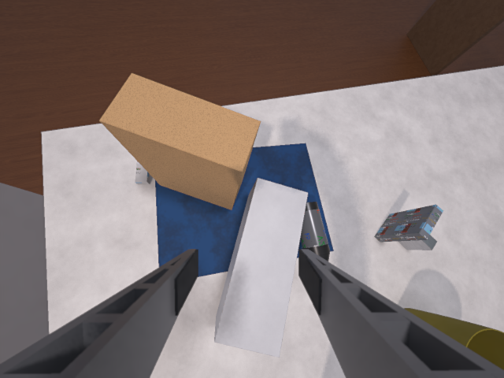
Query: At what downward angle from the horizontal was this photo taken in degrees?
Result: 72
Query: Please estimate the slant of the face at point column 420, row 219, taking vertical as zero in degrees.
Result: 0
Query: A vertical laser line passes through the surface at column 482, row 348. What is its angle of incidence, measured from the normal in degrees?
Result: 87
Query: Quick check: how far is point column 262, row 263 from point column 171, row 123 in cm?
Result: 21.5
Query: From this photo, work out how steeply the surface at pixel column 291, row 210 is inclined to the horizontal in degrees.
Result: 0
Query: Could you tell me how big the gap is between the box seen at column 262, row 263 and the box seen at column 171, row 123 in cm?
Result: 2.3
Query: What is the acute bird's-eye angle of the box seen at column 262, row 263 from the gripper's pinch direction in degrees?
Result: 76
